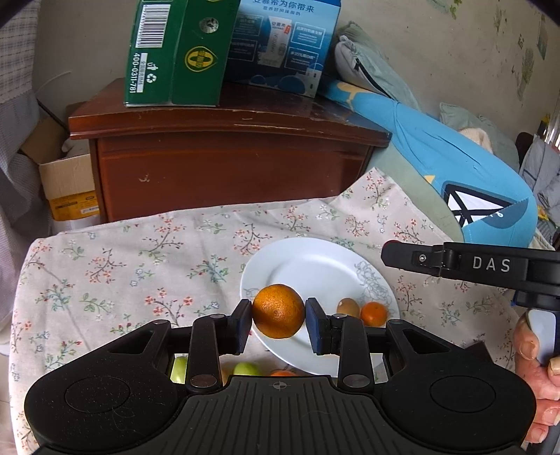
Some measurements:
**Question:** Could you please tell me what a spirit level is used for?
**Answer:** A spirit level is used to check whether a surface is perfectly horizontal or vertical.

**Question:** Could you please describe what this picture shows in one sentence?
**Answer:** A black gripper holds a round orange fruit above a table with a floral cloth, where there are a white plate and more fruit, with boxes and other household items behind.

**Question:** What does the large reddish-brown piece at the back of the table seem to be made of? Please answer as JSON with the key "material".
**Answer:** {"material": "wood"}

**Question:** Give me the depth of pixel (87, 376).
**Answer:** 5.1 cm

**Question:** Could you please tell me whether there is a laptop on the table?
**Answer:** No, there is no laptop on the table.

